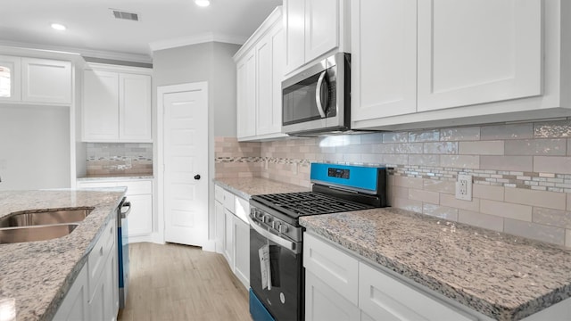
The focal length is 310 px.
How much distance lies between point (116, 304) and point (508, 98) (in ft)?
7.89

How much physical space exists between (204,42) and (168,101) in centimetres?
85

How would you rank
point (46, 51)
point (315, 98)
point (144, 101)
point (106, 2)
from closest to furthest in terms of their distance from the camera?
point (315, 98) → point (106, 2) → point (46, 51) → point (144, 101)

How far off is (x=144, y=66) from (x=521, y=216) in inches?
185

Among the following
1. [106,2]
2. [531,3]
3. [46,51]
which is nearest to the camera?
[531,3]

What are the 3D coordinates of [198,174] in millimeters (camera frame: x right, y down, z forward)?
(-1047, 166, 3727)

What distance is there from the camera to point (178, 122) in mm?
3809

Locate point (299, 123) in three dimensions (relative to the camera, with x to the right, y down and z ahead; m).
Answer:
(0.09, -0.24, 2.03)

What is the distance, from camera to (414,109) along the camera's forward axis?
1216 millimetres

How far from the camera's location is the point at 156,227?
4.01m

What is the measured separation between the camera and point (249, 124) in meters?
3.25

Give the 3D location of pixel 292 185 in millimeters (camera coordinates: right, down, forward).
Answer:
(63, 233, 2934)

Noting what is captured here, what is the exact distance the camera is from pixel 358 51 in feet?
5.00

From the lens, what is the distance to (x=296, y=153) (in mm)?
2895

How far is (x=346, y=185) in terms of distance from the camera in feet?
6.45

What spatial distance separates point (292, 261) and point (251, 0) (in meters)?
2.41

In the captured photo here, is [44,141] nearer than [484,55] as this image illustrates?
No

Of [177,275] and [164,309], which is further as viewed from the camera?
[177,275]

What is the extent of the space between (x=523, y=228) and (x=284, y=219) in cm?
101

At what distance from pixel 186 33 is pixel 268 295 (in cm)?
307

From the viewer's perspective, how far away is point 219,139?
12.1 feet

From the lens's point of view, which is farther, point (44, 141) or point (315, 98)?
point (44, 141)

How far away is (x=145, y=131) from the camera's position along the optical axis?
4246 mm
